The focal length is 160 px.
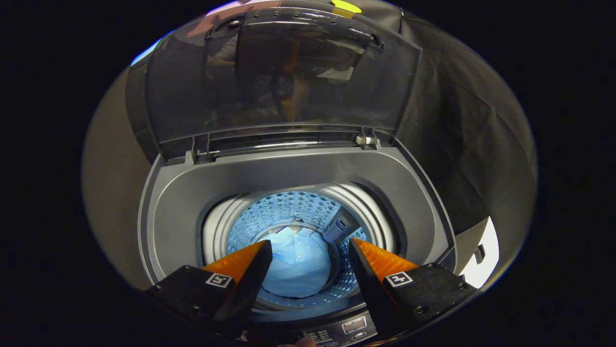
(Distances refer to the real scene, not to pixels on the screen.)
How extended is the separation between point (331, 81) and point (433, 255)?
10.36 inches

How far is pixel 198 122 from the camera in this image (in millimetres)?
141

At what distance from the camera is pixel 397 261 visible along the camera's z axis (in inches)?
3.60

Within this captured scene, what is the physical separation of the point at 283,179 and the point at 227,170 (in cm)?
7.0

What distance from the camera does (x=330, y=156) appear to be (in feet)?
0.619

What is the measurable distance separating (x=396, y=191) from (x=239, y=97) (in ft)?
0.826

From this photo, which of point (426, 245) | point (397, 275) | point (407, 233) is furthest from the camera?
point (407, 233)

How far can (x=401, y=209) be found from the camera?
0.662 feet

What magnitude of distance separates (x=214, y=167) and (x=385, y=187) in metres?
0.237

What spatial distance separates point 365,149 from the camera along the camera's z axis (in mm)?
205

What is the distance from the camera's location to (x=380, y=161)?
0.697ft

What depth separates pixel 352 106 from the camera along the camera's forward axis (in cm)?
18.6

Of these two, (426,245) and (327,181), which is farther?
(327,181)

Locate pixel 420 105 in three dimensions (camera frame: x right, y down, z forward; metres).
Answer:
(0.477, -0.369, 0.488)

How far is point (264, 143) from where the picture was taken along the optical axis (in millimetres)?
192

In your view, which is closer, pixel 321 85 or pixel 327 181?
pixel 321 85

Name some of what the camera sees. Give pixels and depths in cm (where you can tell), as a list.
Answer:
- perforated drum (284, 209)
- light blue shirt (295, 262)
- grey top-loading washing machine (299, 168): 18.9 cm
- pale wall (113, 193)

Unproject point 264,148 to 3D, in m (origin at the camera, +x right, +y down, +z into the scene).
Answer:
(-0.058, -0.045, 0.187)
